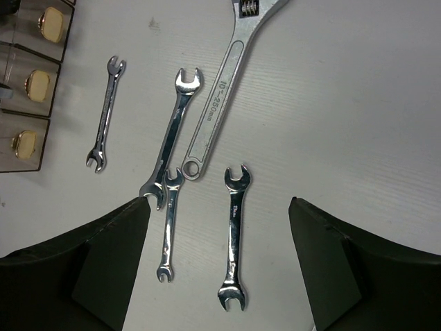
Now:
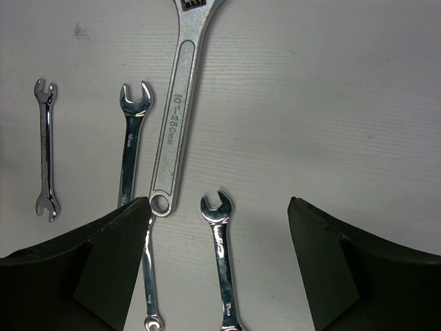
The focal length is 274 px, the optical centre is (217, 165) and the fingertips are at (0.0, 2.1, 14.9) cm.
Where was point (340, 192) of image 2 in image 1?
[342, 180]
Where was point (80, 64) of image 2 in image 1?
[148, 49]
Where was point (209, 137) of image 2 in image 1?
[241, 120]
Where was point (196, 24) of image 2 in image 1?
[248, 29]
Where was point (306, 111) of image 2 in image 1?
[323, 109]
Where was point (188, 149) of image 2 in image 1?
[223, 127]
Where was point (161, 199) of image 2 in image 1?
[193, 165]
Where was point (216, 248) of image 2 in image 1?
[231, 213]
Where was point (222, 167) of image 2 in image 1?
[248, 145]
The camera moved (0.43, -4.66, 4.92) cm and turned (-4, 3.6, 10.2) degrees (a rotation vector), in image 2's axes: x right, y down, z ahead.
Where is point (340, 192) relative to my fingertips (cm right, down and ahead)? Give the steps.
Match in image 1: (342, 180)
Lens distortion: small
Corrected for the turn = (342, 180) rotated by (4, -3.6, -10.2) degrees = (321, 140)
Parallax in y = 140 - 192 = -52 px
Pixels from centre = 140 - 165 = -25 px
Depth = (focal length * move down - pixels from centre * move ahead) / parallax = (274 * (-4.66) - (-25) * 4.92) / (-52) = (-1276.84 - (-123)) / (-52) = -1153.84 / (-52) = 22.2 cm
Right of the camera = (x - centre x) * depth / focal length = (340 - 217) * 22.2 / 274 = 10.0 cm
Down from the camera = (y - centre y) * depth / focal length = (192 - 165) * 22.2 / 274 = 2.2 cm
From the fingertips = (right, down, depth) - fingertips = (10.0, 2.2, 22.2) - (0.0, 2.1, 14.9) = (10.0, 0.1, 7.3) cm
Would closing now pinch that exact spot? no
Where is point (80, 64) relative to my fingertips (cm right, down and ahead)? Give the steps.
Match in image 1: (148, 49)
Lens distortion: small
Corrected for the turn = (148, 49) rotated by (4, -3.6, -10.2) degrees = (105, 40)
Parallax in x = 105 - 80 = 25 px
Pixels from centre = 105 - 217 = -112 px
Depth = (focal length * move right - pixels from centre * move ahead) / parallax = (274 * 0.43 - (-112) * 4.92) / 25 = (117.82 - (-551.04)) / 25 = 668.86 / 25 = 26.8 cm
Right of the camera ~ -13.6 cm
Down from the camera ~ -10.0 cm
From the fingertips = (right, down, depth) - fingertips = (-13.6, -10.0, 26.8) - (0.0, 2.1, 14.9) = (-13.6, -12.1, 11.9) cm
Would closing now pinch that exact spot? no
